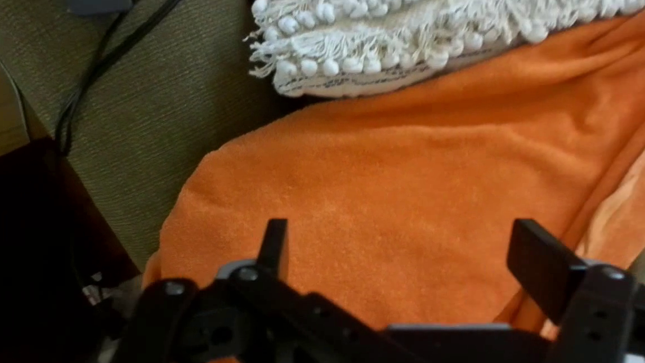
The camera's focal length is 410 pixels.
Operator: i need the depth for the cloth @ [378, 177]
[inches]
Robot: 14.7 in
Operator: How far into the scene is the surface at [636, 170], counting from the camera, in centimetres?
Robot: 35.0 cm
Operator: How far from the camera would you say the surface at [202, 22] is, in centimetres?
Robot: 38.7 cm
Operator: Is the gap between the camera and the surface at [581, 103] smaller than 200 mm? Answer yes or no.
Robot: No
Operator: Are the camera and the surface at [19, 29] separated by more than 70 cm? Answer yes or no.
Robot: No
